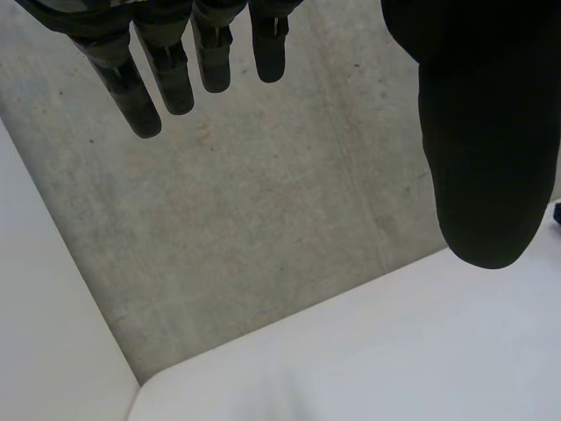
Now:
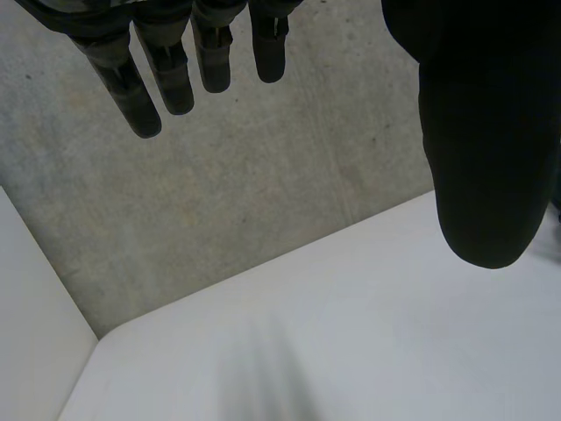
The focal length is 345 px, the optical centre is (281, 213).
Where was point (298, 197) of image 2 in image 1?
[334, 247]
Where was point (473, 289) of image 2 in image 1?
[521, 353]
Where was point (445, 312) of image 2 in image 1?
[493, 376]
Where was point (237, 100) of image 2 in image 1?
[276, 156]
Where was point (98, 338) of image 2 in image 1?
[140, 384]
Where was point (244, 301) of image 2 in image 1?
[283, 351]
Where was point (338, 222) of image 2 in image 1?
[374, 270]
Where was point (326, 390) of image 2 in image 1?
out of view
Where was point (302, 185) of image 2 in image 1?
[338, 235]
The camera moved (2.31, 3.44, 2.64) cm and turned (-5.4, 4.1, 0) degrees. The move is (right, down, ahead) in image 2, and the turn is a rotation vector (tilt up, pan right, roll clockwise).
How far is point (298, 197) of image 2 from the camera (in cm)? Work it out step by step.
Match in image 1: (334, 247)
Lens distortion: small
Without the rotation = (334, 247) rotated by (5.4, -4.1, 0) degrees = (309, 214)
Disparity in y = 214 − 197 = 17 px
Pixels from centre = 214 − 213 = 1 px
Depth = (focal length × move down − pixels from centre × move ahead) ÷ disparity = (345 × 3.44 − 1 × 2.64) ÷ 17 = (1186.8 − 2.64) ÷ 17 = 1184.16 ÷ 17 = 69.7 cm
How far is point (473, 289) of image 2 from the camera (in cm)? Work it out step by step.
Match in image 1: (521, 353)
Lens distortion: small
Without the rotation = (521, 353) rotated by (5.4, -4.1, 0) degrees = (479, 311)
Disparity in y = 311 − 289 = 22 px
Pixels from centre = 311 − 213 = 98 px
Depth = (focal length × move down − pixels from centre × move ahead) ÷ disparity = (345 × 3.44 − 98 × 2.64) ÷ 22 = (1186.8 − 258.72) ÷ 22 = 928.08 ÷ 22 = 42.2 cm
